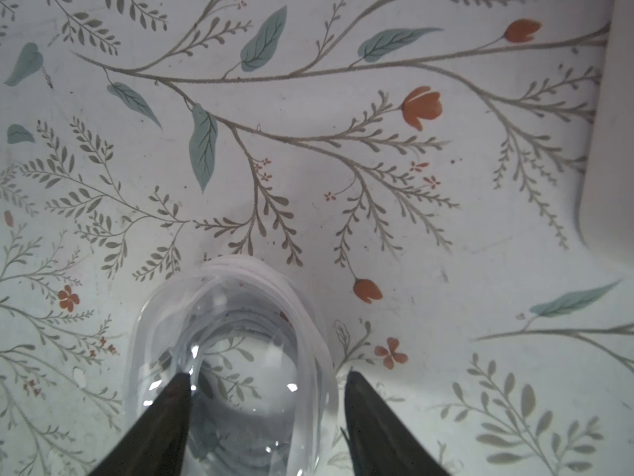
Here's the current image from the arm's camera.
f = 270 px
### Is the gap between the camera and the spot at pixel (x=569, y=224) smaller than 6 inches?
yes

### In the actual world, the spot at pixel (x=89, y=450) is how far from the spot at pixel (x=93, y=351)? No need to be exact.
approx. 2 inches

### Range to the spot at pixel (x=89, y=450)? No need to be exact.
approx. 5 inches

### distance from camera to the spot at pixel (x=93, y=351)? No need to be exact.
approx. 5 inches

### What depth does the camera see the spot at pixel (x=415, y=138) at? No need to be exact.
approx. 5 inches

